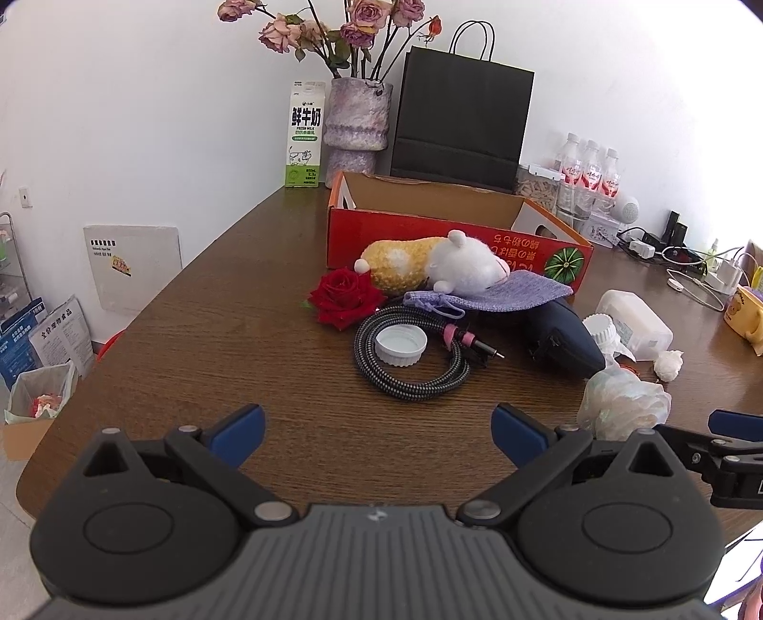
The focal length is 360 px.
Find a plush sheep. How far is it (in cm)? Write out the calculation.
Location: (429, 265)
Edges: (354, 263), (505, 261)
Size in pixels = sqrt((505 - 354)^2 + (263 - 261)^2) = 151 px
Real size: about 13.3 cm
Distance from the camera = focal length * real size / size in pixels = 360 * 13.3 / 151 = 31.7 cm
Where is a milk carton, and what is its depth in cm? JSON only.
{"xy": [305, 136], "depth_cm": 65.9}
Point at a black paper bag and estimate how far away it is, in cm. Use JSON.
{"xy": [460, 124], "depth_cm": 62.0}
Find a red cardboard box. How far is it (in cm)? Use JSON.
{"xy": [429, 225], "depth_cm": 35.9}
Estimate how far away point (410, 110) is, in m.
0.613
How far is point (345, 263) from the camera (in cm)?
38.5
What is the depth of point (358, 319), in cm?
29.7
